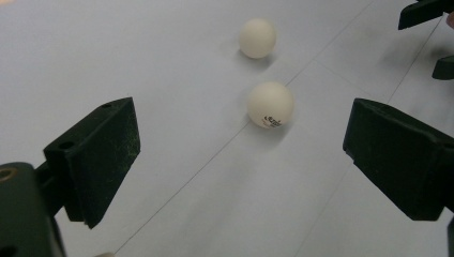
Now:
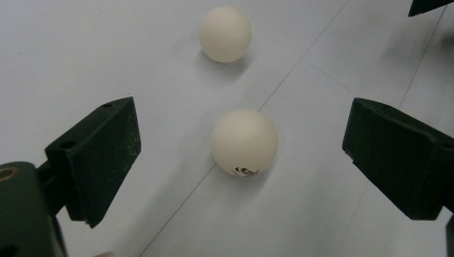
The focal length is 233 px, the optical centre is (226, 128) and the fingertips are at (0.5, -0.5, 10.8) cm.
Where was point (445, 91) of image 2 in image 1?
[431, 89]
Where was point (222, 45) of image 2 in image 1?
[255, 44]
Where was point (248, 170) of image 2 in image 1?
[273, 119]
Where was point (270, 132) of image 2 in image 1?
[289, 97]
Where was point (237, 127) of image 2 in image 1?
[267, 91]
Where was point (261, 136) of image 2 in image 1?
[283, 98]
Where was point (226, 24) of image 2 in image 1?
[258, 30]
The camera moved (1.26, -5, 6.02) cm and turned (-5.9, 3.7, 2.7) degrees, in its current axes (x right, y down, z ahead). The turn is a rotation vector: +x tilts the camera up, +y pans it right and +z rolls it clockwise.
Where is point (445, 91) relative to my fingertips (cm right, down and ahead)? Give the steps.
Match in image 1: (431, 89)
Lens distortion: small
With the camera's turn undone = (431, 89) rotated by (5.9, -3.7, -2.7) degrees = (408, 57)
Disparity in x = 408 − 445 = -37 px
Pixels from centre = 408 − 226 = 182 px
Depth = (focal length × move right − pixels from centre × move ahead) ÷ disparity = (233 × 1.26 − 182 × 6.02) ÷ (-37) = (293.58 − 1095.64) ÷ (-37) = -802.06 ÷ (-37) = 21.7 cm
Right of the camera ≈ 20.6 cm
Down from the camera ≈ -3.5 cm
From the fingertips = (right, down, depth) − fingertips = (20.6, -3.5, 21.7) − (0.5, -0.5, 10.8) = (20.1, -3.0, 10.9) cm
Is that point where the fingertips would close? no
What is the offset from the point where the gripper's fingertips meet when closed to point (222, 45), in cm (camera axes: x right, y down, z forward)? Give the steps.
Match in image 1: (255, 44)
Lens distortion: small
With the camera's turn undone = (255, 44) rotated by (5.9, -3.7, -2.7) degrees = (236, 15)
Disparity in y = 15 − 45 = -30 px
Pixels from centre = 15 − 128 = -113 px
Depth = (focal length × move down − pixels from centre × move ahead) ÷ disparity = (233 × (-5) − (-113) × 6.02) ÷ (-30) = (-1165 − (-680.26)) ÷ (-30) = -484.74 ÷ (-30) = 16.2 cm
Right of the camera = (x − centre x) × depth ÷ focal length = (222 − 226) × 16.2 ÷ 233 = -0.3 cm
Down from the camera = (y − centre y) × depth ÷ focal length = (45 − 128) × 16.2 ÷ 233 = -5.8 cm
From the fingertips = (right, down, depth) − fingertips = (-0.3, -5.8, 16.2) − (0.5, -0.5, 10.8) = (-0.8, -5.3, 5.4) cm
Is that point where the fingertips would close? no
